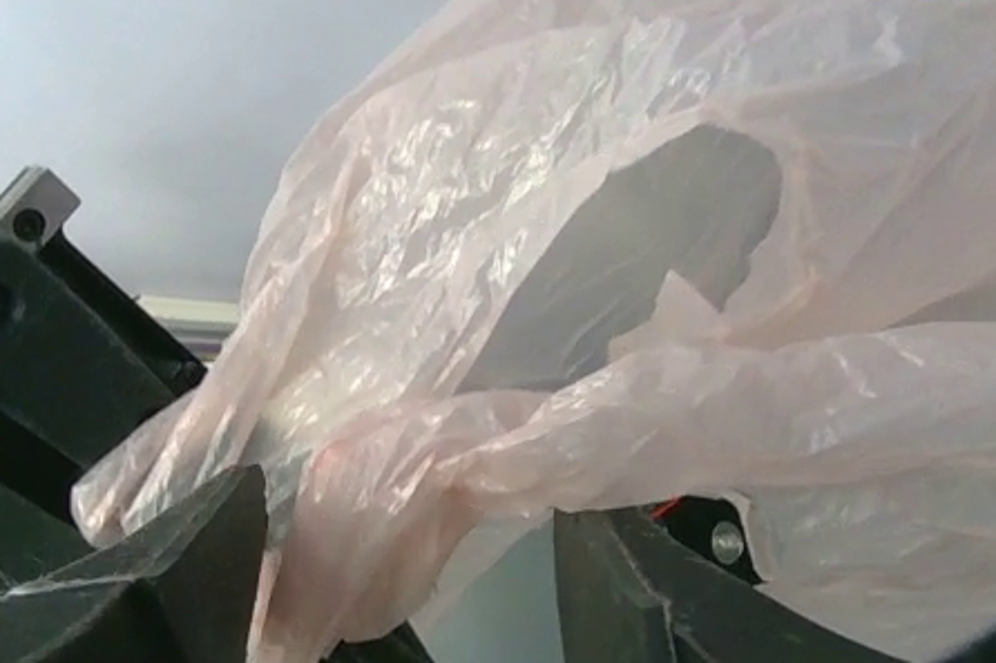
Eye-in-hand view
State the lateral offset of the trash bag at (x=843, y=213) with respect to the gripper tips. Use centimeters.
right by 7
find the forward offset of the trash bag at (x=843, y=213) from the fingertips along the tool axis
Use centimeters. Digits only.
3
